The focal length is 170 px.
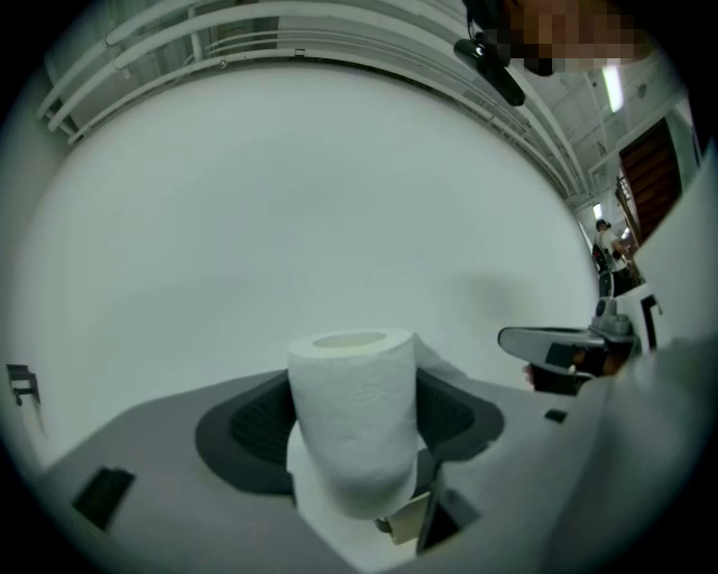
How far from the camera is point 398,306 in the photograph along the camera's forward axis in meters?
0.23

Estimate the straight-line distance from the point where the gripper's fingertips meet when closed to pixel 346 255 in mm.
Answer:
156

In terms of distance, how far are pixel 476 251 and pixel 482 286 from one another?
0.242 feet

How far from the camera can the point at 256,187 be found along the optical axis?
0.22m

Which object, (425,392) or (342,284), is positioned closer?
(425,392)

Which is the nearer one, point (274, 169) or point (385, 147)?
point (274, 169)

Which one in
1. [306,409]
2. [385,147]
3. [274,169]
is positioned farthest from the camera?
[385,147]

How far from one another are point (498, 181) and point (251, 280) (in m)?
0.82

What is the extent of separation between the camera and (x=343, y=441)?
0.06m

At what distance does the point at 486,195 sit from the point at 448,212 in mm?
232

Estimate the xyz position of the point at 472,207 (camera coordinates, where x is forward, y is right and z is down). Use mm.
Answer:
(343, 277, -195)

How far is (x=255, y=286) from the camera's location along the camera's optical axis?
18.8 cm

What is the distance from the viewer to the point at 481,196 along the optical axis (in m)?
0.38

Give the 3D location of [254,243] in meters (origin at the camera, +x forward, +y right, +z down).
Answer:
(0.199, -0.138, -0.058)

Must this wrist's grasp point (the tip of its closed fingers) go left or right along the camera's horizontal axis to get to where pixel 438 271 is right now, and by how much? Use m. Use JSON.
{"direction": "right", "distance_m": 0.122}

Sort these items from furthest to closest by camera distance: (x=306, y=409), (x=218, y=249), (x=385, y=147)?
(x=385, y=147) > (x=218, y=249) > (x=306, y=409)

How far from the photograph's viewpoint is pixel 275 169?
0.23m

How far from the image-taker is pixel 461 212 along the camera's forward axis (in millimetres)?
323

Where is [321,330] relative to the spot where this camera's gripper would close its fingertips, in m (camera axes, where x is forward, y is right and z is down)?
(0.086, -0.052, -0.003)

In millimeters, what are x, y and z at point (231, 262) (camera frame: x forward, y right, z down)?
(186, -162, -32)

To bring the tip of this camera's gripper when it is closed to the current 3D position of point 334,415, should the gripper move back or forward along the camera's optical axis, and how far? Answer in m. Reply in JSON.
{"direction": "back", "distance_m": 0.054}

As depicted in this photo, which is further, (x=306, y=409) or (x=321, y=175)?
(x=321, y=175)

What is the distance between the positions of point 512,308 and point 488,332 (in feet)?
0.36

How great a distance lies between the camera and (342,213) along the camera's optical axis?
0.24 metres

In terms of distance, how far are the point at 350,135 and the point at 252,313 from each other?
16.23 inches

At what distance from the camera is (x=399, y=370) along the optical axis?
0.207 feet

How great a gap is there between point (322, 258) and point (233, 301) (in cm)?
12.4
